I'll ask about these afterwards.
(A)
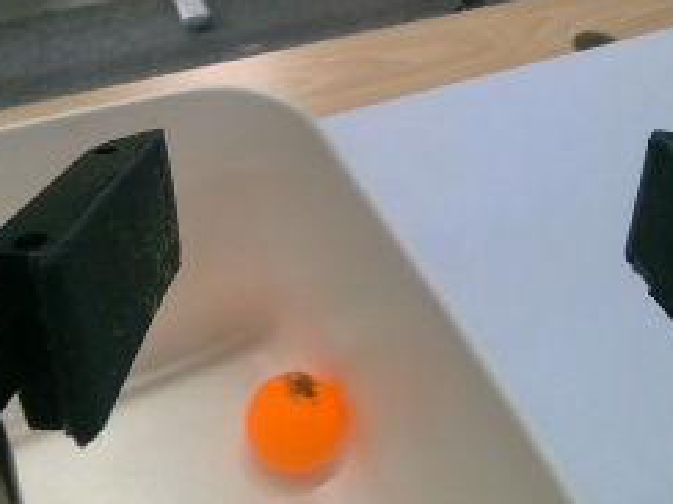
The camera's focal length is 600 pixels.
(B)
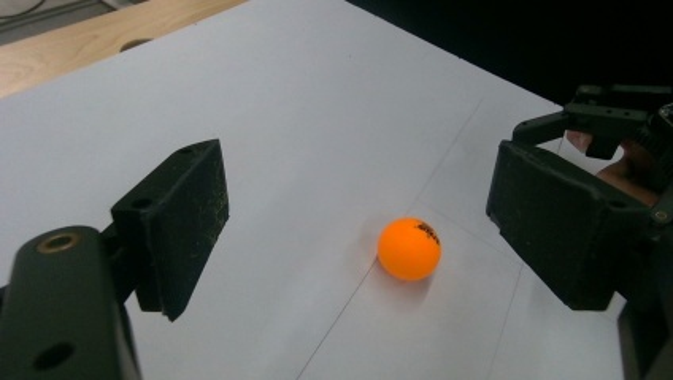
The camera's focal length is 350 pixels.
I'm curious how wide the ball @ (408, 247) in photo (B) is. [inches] The ball @ (408, 247) in photo (B): about 1.5 inches.
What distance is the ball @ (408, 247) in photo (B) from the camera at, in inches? About 8.1 inches from the camera.
